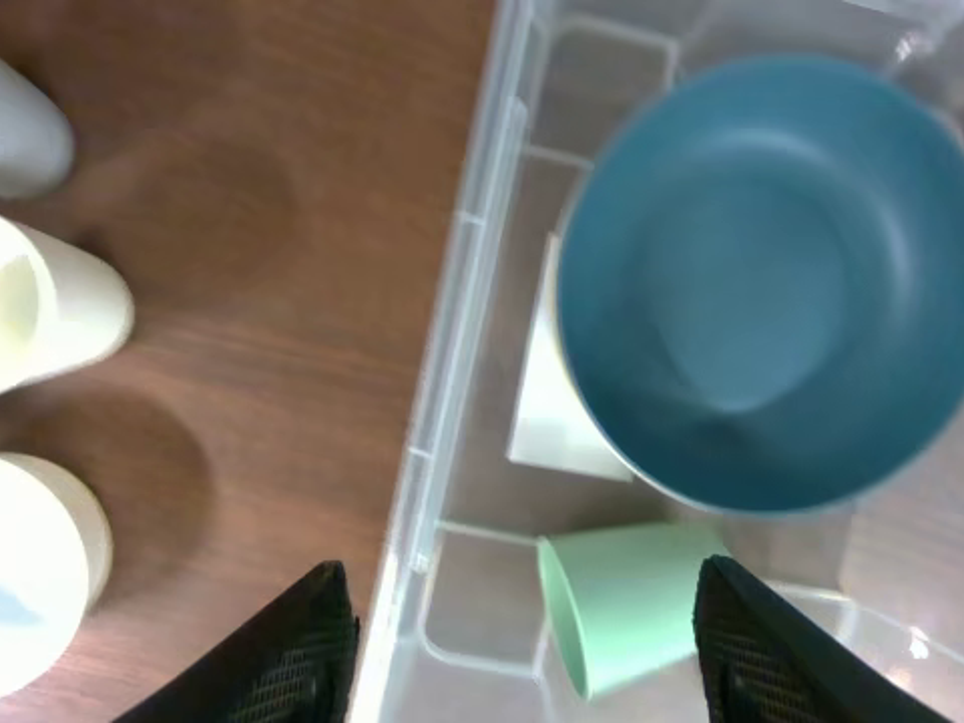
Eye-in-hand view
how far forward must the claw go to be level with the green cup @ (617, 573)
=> About 6.3 in
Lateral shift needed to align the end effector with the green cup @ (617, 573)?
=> Right: 1.6 in
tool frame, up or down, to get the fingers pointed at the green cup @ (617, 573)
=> Down
